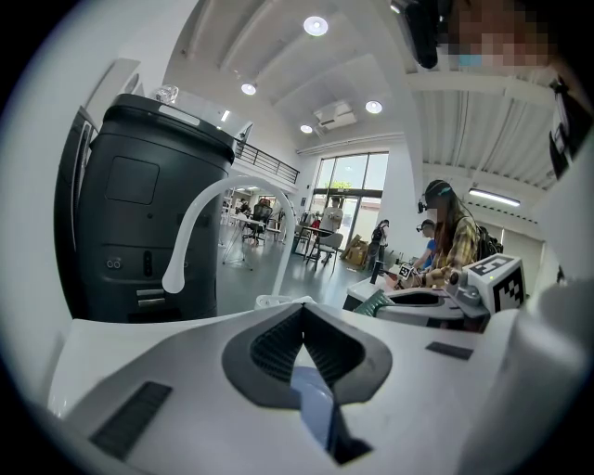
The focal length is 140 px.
In this photo, does the spot at x=331, y=115 lie less than 9.9 m from the point the shot was taken from?
yes

In this photo, does the spot at x=352, y=151 lie less than 4 m from the point the shot was taken from?
no

In this photo, does the spot at x=178, y=272 lie less than 0.1 m from the point the shot was taken from?
no

In this photo, does the spot at x=283, y=160 lie less than 3.4 m from the point the shot was taken from?
no

In this photo, does the spot at x=286, y=117 lie less than 2 m from the point the shot was taken from?
no

In this photo, does the spot at x=225, y=150 lie less than 0.3 m from the point the shot was taken from?
no

